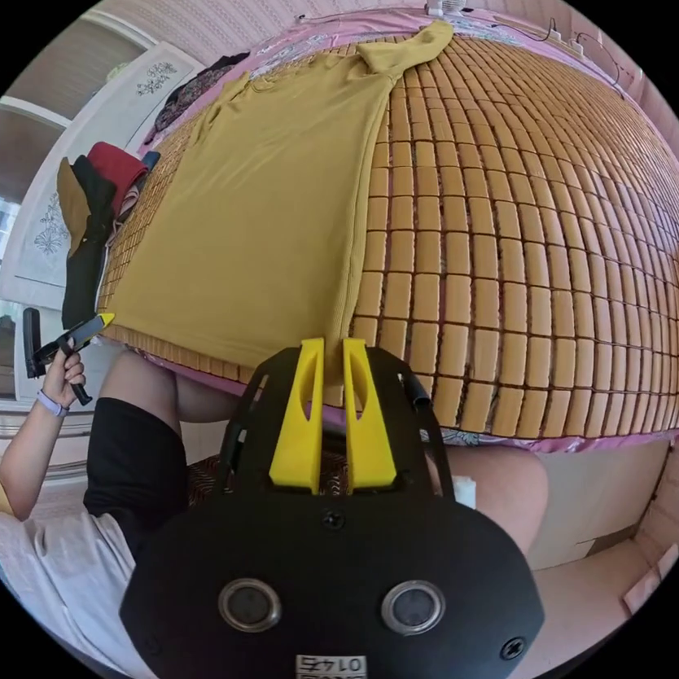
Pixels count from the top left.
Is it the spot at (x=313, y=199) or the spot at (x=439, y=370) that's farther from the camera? spot at (x=313, y=199)
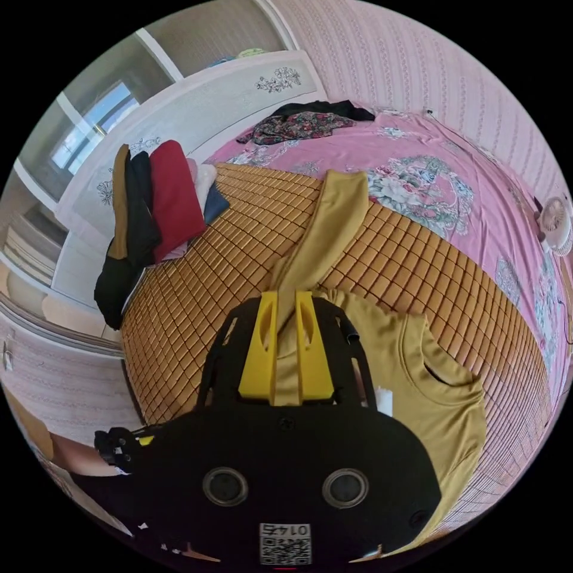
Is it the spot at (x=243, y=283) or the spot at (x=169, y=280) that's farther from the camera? spot at (x=169, y=280)
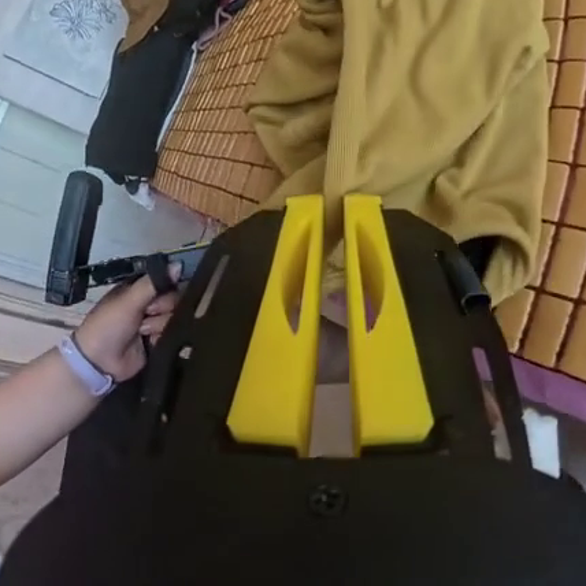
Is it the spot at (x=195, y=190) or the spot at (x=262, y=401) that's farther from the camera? spot at (x=195, y=190)
